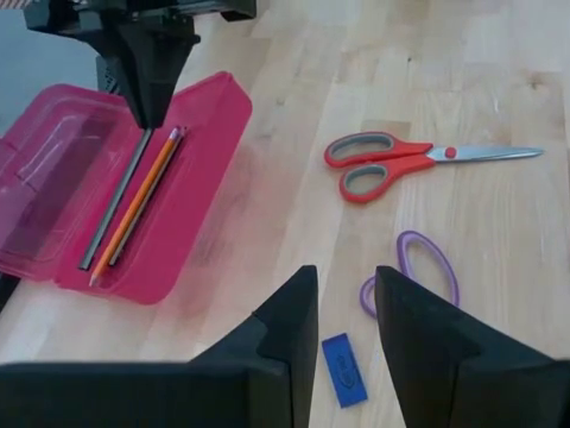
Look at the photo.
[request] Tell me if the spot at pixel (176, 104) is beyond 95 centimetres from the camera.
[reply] no
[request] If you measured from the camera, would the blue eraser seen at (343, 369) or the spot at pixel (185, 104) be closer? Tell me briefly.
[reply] Should be the blue eraser seen at (343, 369).
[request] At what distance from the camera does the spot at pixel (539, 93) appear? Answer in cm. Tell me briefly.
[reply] Roughly 35.8 centimetres from the viewpoint.
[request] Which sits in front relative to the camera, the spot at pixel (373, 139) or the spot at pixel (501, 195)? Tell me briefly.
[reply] The spot at pixel (501, 195), by the look of it.
